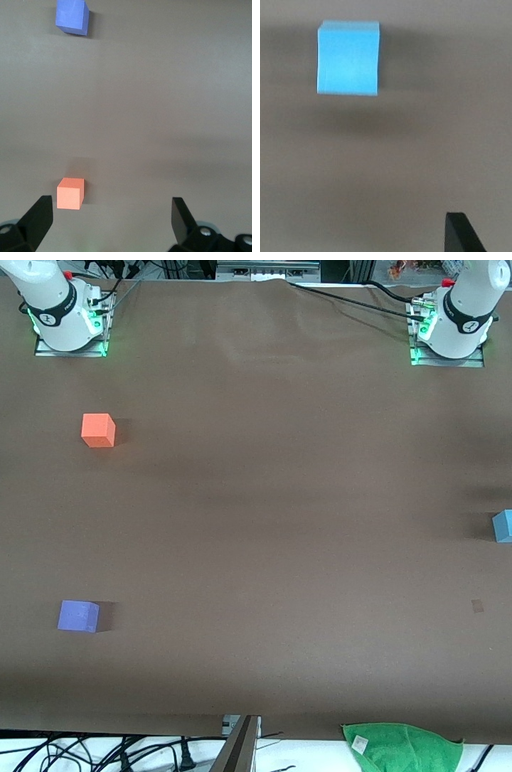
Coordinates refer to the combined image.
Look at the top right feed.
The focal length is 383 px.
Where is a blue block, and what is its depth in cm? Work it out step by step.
Position in the image: (348, 58)
Edge pixels: (317, 57), (378, 59)
Size in pixels = sqrt((378 - 317)^2 + (59 - 57)^2) = 61 px
Real size: about 5.6 cm
Distance from the camera = focal length * real size / size in pixels = 383 * 5.6 / 61 = 35.2 cm
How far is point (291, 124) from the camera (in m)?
0.440
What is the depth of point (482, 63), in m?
0.412
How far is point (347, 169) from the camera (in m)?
0.455
